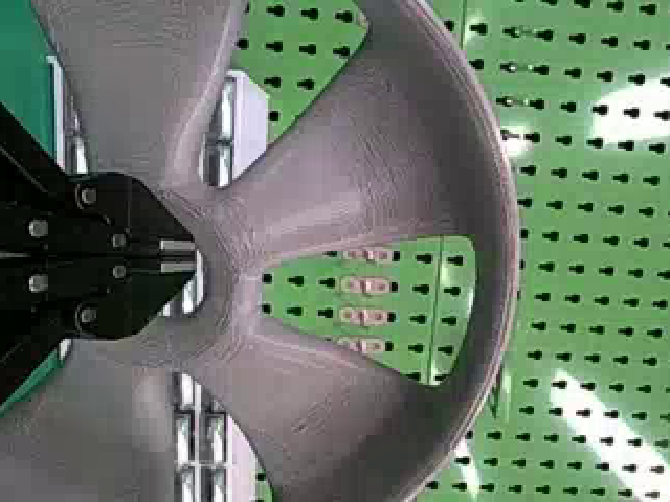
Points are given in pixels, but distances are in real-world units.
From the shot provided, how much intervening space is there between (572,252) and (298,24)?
0.543 m

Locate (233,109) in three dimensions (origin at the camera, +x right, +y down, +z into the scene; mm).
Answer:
(-116, -163, 535)

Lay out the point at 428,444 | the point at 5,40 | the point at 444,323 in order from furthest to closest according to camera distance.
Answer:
the point at 444,323, the point at 5,40, the point at 428,444

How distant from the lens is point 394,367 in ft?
2.405

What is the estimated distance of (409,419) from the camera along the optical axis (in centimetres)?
19.5

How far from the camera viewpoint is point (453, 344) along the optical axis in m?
0.722

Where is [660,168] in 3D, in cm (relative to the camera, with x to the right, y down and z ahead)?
(50.7, -12.9, 65.9)

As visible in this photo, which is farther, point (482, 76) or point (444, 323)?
point (444, 323)

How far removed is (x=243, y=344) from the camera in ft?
0.652

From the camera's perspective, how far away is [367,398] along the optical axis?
18.4cm

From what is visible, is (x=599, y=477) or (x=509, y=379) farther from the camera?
(x=599, y=477)

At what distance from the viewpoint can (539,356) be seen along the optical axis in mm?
722

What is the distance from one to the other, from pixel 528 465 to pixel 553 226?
1.360 feet

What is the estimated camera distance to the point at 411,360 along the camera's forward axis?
73.0cm

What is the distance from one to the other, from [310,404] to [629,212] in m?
0.695

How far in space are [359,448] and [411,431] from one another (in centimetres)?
2.9

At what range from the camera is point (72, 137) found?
0.551 meters
